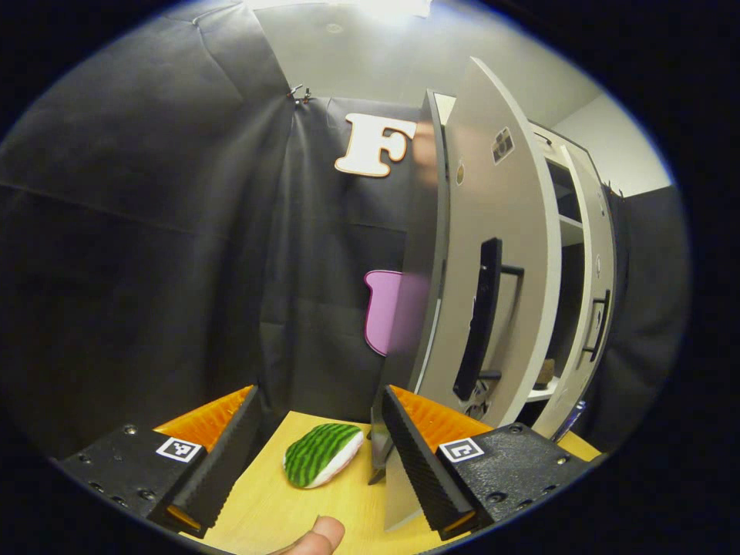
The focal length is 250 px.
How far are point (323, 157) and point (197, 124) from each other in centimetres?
48.5

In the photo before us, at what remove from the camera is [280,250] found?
0.659 meters

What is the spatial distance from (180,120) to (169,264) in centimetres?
26.6

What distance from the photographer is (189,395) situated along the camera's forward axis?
28.1 centimetres

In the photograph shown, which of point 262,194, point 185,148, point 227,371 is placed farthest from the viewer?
point 262,194

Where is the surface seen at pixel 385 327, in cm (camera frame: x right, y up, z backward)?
(5.0, -16.7, -71.1)

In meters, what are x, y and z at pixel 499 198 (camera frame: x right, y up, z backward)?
(0.137, 0.090, -0.218)

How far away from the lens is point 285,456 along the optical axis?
383 mm

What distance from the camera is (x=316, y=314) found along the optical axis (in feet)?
2.306

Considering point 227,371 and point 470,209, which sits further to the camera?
point 227,371

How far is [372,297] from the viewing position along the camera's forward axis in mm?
708

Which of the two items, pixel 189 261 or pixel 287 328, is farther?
pixel 287 328

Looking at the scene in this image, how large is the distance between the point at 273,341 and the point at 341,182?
0.577 meters

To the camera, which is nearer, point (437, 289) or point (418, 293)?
point (437, 289)

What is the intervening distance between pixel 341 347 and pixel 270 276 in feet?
1.043

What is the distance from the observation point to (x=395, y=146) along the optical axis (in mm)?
708

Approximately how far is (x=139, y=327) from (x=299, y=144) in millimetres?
770

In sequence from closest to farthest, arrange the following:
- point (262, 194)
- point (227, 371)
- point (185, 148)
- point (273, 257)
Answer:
point (185, 148)
point (227, 371)
point (262, 194)
point (273, 257)

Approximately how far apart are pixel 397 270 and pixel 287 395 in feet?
1.867

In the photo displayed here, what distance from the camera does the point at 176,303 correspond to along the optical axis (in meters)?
0.279

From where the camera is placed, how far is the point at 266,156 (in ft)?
1.773

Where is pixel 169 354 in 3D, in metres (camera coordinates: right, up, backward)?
(-0.285, -0.130, -0.253)

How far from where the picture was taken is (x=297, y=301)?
2.283ft
